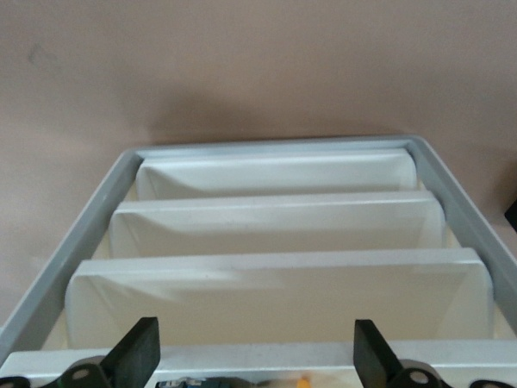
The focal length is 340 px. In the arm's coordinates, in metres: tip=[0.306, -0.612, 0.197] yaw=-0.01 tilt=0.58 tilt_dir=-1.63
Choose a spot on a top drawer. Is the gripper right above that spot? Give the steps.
Top drawer: pixel (284, 355)
Where the gripper would land: (257, 336)
Offset right in the picture ≈ 0.013 m
Offset up in the picture ≈ -0.002 m
Picture right, in the arm's axes = (cos(yaw), sin(yaw)) = (cos(-0.01), sin(-0.01)) = (1.000, -0.010)
Picture up, in the arm's axes = (-sin(yaw), cos(yaw)) = (0.010, 1.000)
Move = offset right * picture right + offset up * picture up = 0.013 * (1.000, -0.010) + (-0.002) * (0.010, 1.000) = (0.013, -0.002) m
New position = tip + move = (0.306, -0.612) + (0.013, -0.002) = (0.319, -0.614) m
Distance to move = sqrt(0.013^2 + (-0.002)^2) = 0.013 m
Lined up (within 0.02 m)? 0.013 < 0.02, so yes
